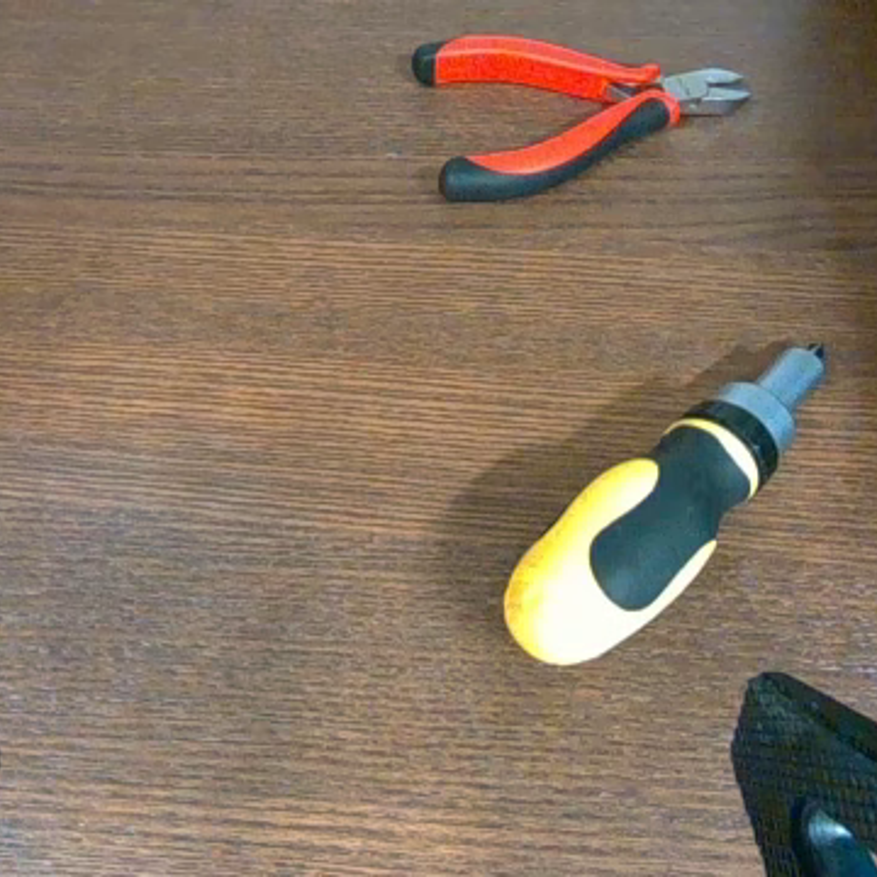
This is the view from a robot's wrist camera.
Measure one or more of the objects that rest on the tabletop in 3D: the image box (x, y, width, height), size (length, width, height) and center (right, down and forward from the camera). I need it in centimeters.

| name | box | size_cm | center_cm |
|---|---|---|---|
| yellow and black screwdriver | [504, 343, 319, 322] | [11.5, 2.7, 3.1] | [5.8, 1.1, 19.1] |

